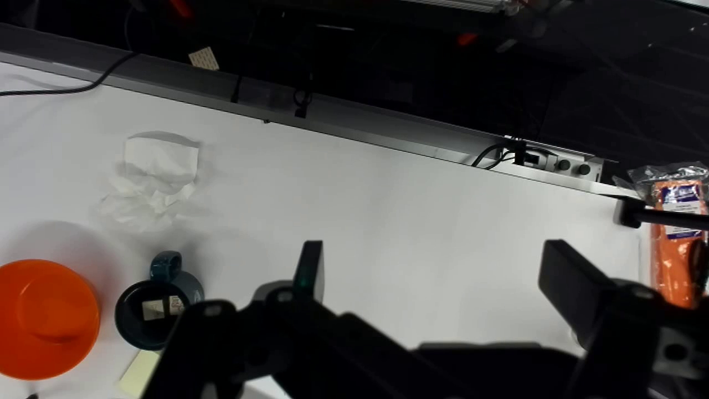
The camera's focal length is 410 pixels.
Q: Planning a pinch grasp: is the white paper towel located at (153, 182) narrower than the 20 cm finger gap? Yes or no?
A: yes
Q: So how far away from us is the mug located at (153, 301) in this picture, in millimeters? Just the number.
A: 572
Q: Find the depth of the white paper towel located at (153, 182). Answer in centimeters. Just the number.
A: 64.7
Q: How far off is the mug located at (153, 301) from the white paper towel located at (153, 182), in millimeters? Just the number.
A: 191
